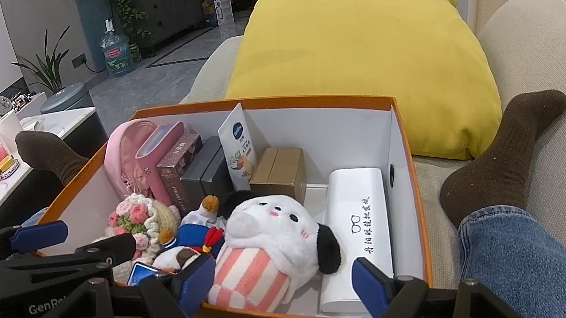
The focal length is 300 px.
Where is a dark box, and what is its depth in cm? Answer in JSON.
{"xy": [206, 176], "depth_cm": 26.0}
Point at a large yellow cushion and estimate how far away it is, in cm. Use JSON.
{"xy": [314, 36], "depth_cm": 36.5}
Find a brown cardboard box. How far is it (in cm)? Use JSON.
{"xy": [279, 174], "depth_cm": 27.1}
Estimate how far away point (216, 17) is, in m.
2.876
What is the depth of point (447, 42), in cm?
31.4
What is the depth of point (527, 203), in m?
0.241
